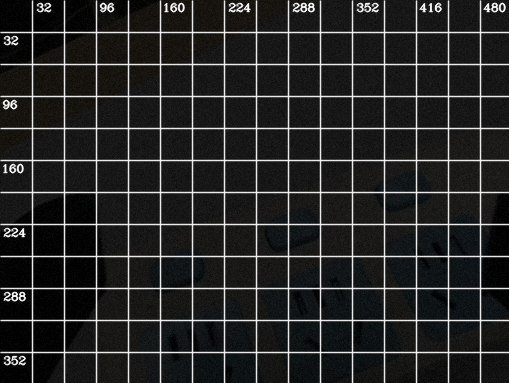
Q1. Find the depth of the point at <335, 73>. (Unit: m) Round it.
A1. approx. 0.22 meters

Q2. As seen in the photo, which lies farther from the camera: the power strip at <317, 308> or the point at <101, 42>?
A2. the point at <101, 42>

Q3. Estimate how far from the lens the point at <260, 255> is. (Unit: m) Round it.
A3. approx. 0.14 meters

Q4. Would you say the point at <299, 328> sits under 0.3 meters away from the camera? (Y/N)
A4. Y

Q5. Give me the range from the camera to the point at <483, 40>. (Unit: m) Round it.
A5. approx. 0.21 meters

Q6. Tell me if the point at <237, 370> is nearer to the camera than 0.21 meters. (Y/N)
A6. Y

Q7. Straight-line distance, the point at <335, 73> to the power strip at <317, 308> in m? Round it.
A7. approx. 0.14 meters

